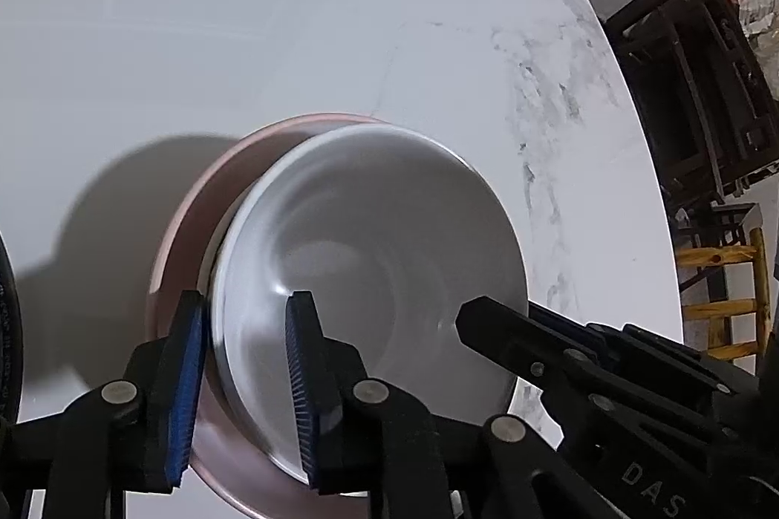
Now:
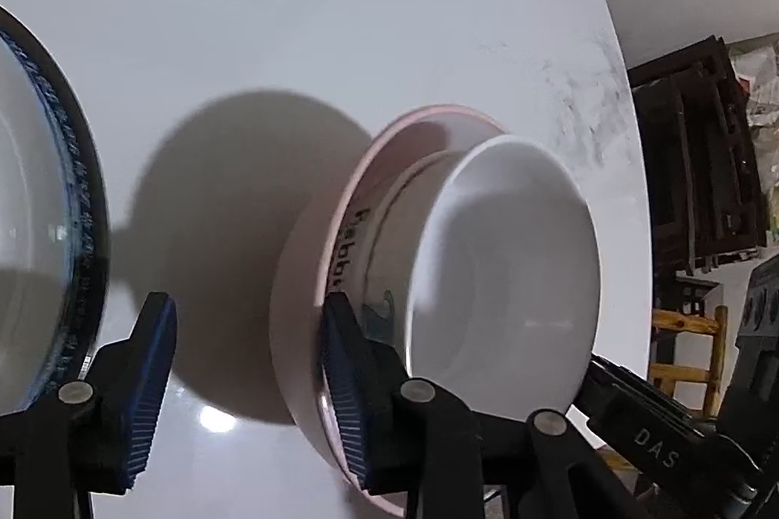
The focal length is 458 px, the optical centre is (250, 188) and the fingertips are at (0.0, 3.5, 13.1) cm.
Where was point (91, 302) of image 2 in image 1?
[14, 357]
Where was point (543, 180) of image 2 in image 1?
[417, 160]
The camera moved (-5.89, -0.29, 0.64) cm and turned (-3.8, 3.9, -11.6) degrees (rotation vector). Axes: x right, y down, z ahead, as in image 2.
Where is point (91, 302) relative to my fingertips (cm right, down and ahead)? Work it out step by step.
Same point in image 1: (14, 357)
Lens distortion: too large to triangulate
Depth by eye ≈ 13.6 cm
Right of the camera ≈ -5.0 cm
Down from the camera ≈ 3.6 cm
From the fingertips = (right, down, depth) − fingertips = (-5.0, 3.6, 13.6) − (0.0, 3.5, 13.1) = (-5.0, 0.1, 0.5) cm
Between the fingers? maybe
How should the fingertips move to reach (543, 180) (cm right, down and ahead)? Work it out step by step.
Same point in image 1: (417, 160)
Lens distortion: too large to triangulate
Depth by eye ≈ 15.4 cm
Right of the camera ≈ 11.6 cm
Down from the camera ≈ -0.3 cm
From the fingertips = (right, down, depth) − fingertips = (11.6, -0.3, 15.4) − (0.0, 3.5, 13.1) = (11.6, -3.8, 2.3) cm
Between the fingers? no
